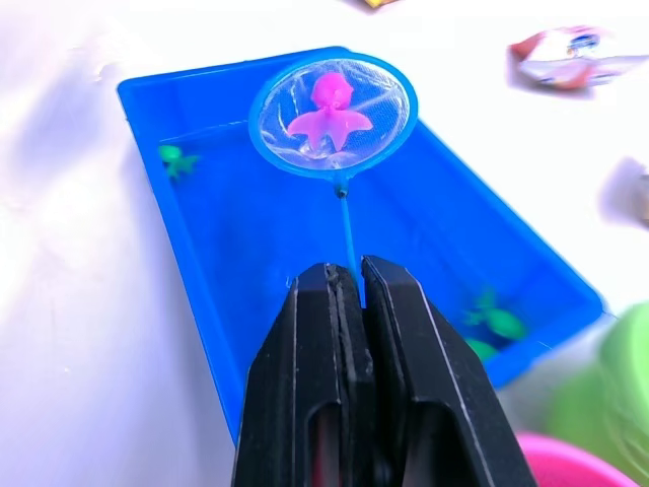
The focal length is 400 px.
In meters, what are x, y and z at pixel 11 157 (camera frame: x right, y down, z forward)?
(-0.259, -0.068, 0.323)

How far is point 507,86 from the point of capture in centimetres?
46.7

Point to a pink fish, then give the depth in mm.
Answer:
(327, 112), 174 mm

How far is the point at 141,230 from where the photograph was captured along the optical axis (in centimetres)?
28.3

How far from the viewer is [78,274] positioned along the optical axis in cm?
26.0

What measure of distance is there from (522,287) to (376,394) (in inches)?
7.94

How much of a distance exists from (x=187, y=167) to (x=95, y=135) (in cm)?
11.1

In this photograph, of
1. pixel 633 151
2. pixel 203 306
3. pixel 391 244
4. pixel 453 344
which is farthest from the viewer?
pixel 633 151

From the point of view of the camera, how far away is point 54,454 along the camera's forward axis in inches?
7.76

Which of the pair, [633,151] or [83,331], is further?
[633,151]

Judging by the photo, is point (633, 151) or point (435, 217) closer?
point (435, 217)

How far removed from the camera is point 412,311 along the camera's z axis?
0.221 ft

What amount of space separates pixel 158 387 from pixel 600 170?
0.427m

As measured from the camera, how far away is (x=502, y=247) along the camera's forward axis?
0.240 m

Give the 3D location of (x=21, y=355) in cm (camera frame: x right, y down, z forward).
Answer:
(-17.5, 6.7, 22.5)

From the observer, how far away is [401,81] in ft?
0.566

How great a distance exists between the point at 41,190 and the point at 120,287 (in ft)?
0.395

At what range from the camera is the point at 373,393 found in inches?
2.37
